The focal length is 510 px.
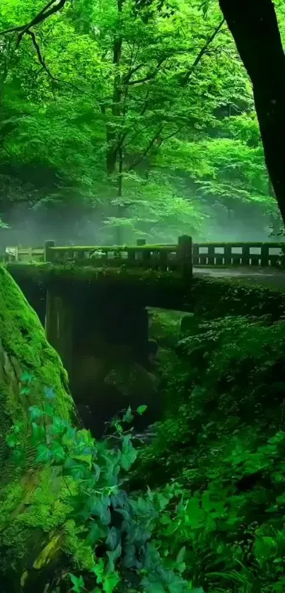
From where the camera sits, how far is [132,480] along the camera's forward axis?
18.1 ft

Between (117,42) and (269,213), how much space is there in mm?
12867

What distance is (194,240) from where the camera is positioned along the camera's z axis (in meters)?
24.4

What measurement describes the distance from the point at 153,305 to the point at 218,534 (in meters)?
8.25

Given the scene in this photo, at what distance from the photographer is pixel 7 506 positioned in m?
4.54

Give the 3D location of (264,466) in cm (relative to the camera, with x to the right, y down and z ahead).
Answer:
(89, 124, 374)

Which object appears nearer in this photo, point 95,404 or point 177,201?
point 95,404

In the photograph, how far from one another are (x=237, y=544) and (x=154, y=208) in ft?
49.5

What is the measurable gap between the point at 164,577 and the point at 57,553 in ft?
9.04

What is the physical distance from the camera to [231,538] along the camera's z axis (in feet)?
10.6

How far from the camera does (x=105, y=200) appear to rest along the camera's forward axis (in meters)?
19.5

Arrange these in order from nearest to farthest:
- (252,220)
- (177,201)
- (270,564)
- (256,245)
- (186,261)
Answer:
1. (270,564)
2. (186,261)
3. (256,245)
4. (177,201)
5. (252,220)

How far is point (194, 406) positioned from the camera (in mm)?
5961

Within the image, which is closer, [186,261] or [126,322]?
[186,261]

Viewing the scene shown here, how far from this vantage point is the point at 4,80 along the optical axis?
15711mm

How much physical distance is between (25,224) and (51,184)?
241 centimetres

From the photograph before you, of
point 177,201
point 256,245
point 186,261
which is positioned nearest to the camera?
point 186,261

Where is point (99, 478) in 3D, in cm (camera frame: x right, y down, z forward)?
(-16, 69, 192)

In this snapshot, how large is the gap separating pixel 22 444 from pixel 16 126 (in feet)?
46.3

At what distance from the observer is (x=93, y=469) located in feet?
6.77

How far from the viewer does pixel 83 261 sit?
13.8 meters

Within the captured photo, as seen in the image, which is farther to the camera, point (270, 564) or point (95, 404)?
point (95, 404)

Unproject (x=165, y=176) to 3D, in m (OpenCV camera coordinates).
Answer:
(0.89, -4.57, 19.39)
